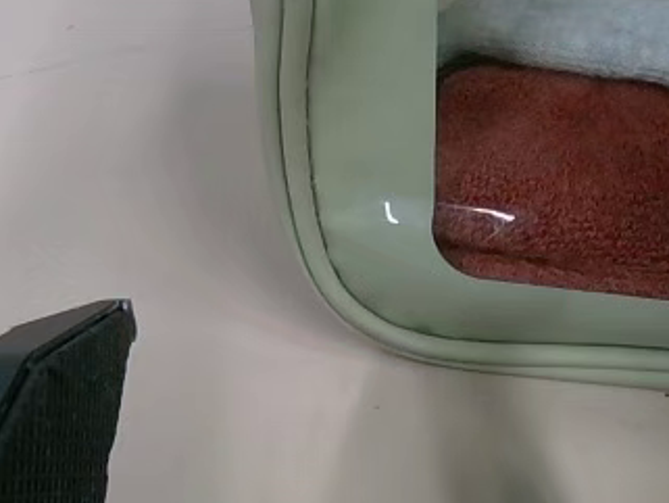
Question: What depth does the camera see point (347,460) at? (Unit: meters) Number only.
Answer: 0.134

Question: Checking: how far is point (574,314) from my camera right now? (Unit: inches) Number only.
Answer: 5.8

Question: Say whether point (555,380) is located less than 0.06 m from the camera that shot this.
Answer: nope

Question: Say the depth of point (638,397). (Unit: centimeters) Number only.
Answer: 14.1

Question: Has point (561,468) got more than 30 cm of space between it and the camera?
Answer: nope

